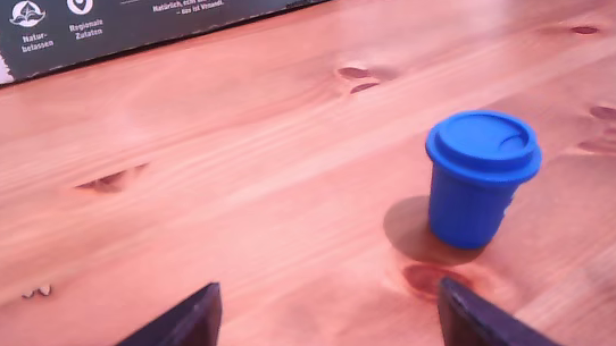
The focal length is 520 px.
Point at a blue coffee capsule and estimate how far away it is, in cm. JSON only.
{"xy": [479, 178], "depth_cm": 15.6}
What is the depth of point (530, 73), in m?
0.286
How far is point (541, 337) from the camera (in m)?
0.097
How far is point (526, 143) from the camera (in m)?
0.162
